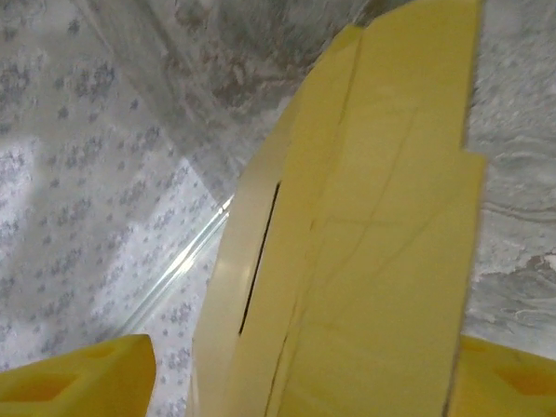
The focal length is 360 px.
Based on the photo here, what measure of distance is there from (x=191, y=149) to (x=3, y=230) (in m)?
0.24

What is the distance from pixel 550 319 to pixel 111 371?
9.77 inches

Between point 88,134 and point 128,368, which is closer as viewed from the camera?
point 128,368

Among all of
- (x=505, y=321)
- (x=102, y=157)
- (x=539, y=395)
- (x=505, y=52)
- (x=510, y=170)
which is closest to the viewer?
(x=539, y=395)

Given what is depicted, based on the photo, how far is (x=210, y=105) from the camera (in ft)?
1.02

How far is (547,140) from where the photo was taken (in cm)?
11.9

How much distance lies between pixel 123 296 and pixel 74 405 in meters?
0.68

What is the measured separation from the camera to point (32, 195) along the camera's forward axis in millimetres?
404

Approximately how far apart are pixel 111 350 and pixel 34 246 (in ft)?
1.48

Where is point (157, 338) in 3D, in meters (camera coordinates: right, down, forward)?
(-0.240, 0.260, 0.724)

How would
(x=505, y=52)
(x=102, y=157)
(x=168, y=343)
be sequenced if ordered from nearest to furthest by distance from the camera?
(x=505, y=52), (x=102, y=157), (x=168, y=343)

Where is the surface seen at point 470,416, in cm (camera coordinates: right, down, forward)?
(3.7, 4.0, 6.8)

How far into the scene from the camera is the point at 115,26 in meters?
0.31

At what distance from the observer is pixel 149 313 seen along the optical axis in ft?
2.43

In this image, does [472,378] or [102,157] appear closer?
[472,378]

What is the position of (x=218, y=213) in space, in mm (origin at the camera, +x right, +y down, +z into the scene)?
(-128, 11, 786)

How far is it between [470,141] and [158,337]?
72.0cm

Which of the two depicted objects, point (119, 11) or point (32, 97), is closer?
point (119, 11)

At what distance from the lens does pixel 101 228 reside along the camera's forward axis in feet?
1.73

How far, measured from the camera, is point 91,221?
1.646ft

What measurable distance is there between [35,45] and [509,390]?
1.324ft

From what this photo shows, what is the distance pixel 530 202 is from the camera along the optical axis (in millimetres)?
148

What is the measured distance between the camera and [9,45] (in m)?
0.31
